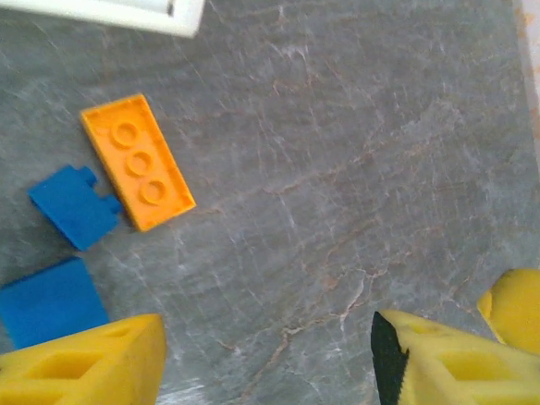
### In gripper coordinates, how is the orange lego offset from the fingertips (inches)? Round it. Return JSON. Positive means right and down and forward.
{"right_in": -3, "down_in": 0, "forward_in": 4}

